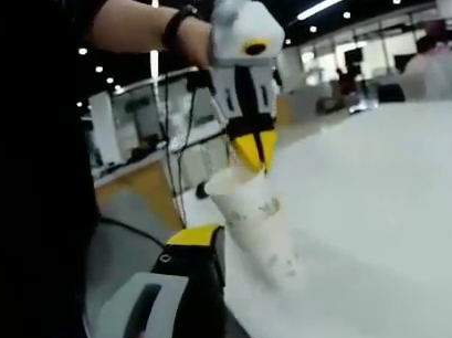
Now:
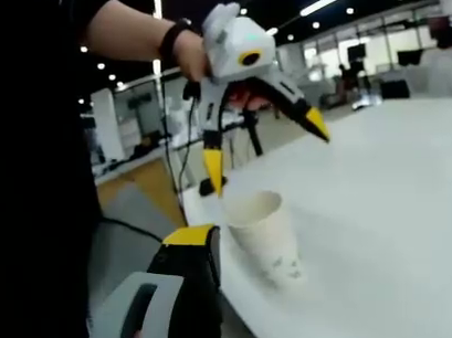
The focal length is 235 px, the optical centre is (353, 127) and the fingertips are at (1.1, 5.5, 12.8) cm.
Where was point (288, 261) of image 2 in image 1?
[284, 259]
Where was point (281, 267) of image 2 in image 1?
[276, 266]
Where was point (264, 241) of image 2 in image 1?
[259, 238]
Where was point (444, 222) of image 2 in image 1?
[439, 223]
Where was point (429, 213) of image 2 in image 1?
[423, 215]
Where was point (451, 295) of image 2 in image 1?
[445, 295]
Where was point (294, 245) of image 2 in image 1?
[290, 244]
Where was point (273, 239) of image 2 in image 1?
[268, 236]
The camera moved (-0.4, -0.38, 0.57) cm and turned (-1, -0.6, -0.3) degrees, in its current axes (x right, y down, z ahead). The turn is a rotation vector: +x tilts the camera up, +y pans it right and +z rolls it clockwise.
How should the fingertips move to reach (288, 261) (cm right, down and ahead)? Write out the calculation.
Same point in image 1: (284, 259)
Lens distortion: too large to triangulate
Depth ≈ 22.6 cm
Right of the camera ≈ -7.2 cm
Down from the camera ≈ 15.0 cm
From the fingertips = (right, down, depth) - fingertips = (-7.2, 15.0, 22.6) - (1.1, 5.5, 12.8) = (-8.3, 9.5, 9.8) cm
Between the fingers? no
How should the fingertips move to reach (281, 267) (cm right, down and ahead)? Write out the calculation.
Same point in image 1: (276, 266)
Lens distortion: too large to triangulate
Depth ≈ 22.1 cm
Right of the camera ≈ -8.1 cm
Down from the camera ≈ 15.8 cm
From the fingertips = (right, down, depth) - fingertips = (-8.1, 15.8, 22.1) - (1.1, 5.5, 12.8) = (-9.2, 10.3, 9.3) cm
Between the fingers? no
